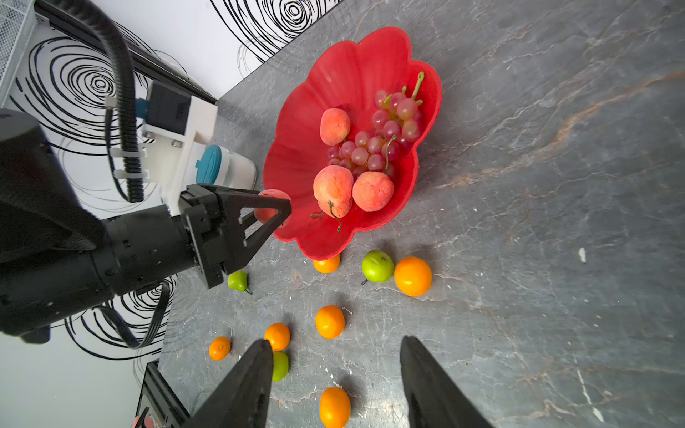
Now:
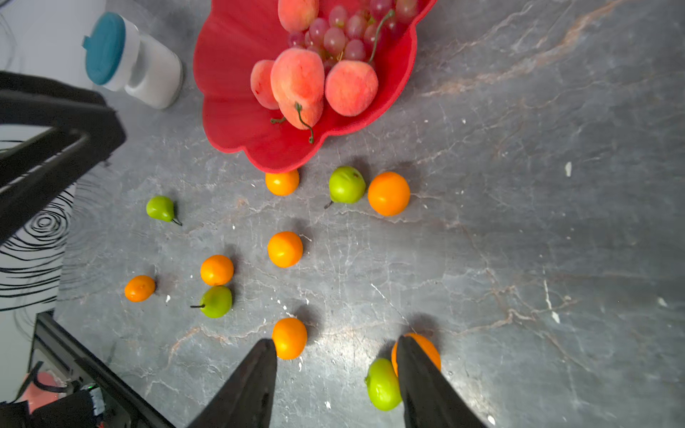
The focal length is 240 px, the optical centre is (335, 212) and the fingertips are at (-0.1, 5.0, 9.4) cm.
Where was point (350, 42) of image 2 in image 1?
[371, 156]
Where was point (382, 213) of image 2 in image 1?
[408, 294]
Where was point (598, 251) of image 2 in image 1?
[631, 342]
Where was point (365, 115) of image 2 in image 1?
[386, 209]
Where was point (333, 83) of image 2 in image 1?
[355, 189]
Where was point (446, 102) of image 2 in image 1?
[458, 193]
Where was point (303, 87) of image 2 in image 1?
[335, 191]
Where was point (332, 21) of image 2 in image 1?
[357, 142]
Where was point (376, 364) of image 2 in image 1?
out of view
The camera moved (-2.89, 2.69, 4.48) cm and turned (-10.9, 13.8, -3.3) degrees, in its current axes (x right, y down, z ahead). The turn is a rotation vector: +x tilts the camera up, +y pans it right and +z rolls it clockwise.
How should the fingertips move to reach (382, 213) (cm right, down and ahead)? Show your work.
In image 1: (408, 294)
Lens distortion: small
With the camera's turn undone = (408, 294) rotated by (10.9, -13.8, 3.3) degrees = (343, 245)
Disparity in x = 343 - 382 = -39 px
Pixels from centre = 343 - 335 = 8 px
Depth = (focal length * move right - pixels from centre * move ahead) / disparity = (240 * (-2.89) - 8 * 4.48) / (-39) = (-693.6 - 35.84) / (-39) = -729.44 / (-39) = 18.7 cm
Right of the camera = (x - centre x) * depth / focal length = (382 - 335) * 18.7 / 240 = 3.7 cm
Down from the camera = (y - centre y) * depth / focal length = (213 - 212) * 18.7 / 240 = 0.1 cm
Offset = (right, down, depth) - fingertips = (3.7, 0.1, 18.7) - (-0.1, 5.0, 9.4) = (3.8, -4.9, 9.3) cm
Between the fingers? no
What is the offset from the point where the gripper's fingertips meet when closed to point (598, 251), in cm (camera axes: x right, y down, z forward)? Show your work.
In image 1: (631, 342)
Lens distortion: small
With the camera's turn undone = (631, 342) rotated by (10.9, -13.8, 3.3) degrees = (499, 279)
Disparity in x = 499 - 598 = -99 px
Pixels from centre = 499 - 335 = 164 px
Depth = (focal length * move right - pixels from centre * move ahead) / disparity = (240 * (-2.89) - 164 * 4.48) / (-99) = (-693.6 - 734.72) / (-99) = -1428.32 / (-99) = 14.4 cm
Right of the camera ~ 15.9 cm
Down from the camera ~ 2.2 cm
Offset = (right, down, depth) - fingertips = (15.9, 2.2, 14.4) - (-0.1, 5.0, 9.4) = (16.0, -2.8, 5.0) cm
Between the fingers? no
